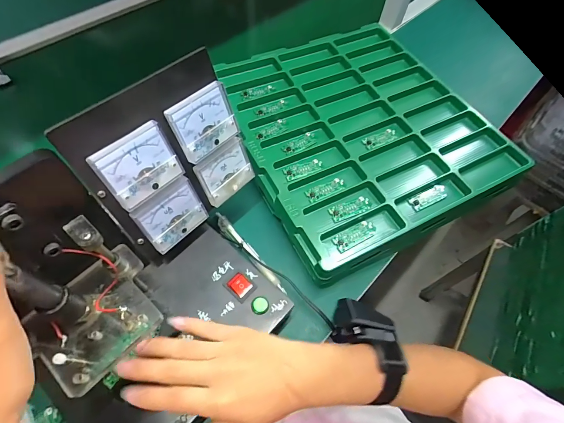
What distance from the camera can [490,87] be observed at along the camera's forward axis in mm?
769

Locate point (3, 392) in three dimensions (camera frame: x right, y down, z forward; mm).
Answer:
(-119, 77, 135)

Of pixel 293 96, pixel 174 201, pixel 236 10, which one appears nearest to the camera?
pixel 174 201

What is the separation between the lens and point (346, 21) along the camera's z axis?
78.7 cm

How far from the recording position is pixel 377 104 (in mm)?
530

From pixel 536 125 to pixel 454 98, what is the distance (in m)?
0.47

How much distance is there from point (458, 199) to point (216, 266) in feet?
1.10

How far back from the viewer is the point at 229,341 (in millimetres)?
270

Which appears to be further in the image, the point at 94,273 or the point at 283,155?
the point at 283,155

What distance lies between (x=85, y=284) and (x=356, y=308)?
0.869 feet

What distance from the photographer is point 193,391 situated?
0.813 feet

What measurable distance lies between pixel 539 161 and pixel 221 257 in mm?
889

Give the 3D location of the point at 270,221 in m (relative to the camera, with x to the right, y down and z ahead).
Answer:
(-0.017, 0.014, 0.447)

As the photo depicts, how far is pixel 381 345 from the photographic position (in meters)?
0.31

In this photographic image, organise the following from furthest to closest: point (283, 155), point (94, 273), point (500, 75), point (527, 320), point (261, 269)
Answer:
point (500, 75) > point (527, 320) > point (283, 155) > point (261, 269) > point (94, 273)

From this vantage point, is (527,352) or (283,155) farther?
(527,352)

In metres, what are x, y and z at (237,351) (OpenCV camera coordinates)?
(-0.037, 0.117, 0.264)

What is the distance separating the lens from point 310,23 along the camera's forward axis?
843mm

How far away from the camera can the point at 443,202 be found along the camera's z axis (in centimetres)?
43.3

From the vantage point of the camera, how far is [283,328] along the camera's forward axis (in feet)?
1.23

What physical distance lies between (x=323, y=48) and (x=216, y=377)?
0.58 metres

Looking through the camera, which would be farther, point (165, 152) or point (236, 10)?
point (236, 10)

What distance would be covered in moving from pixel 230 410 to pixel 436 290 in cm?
105.1
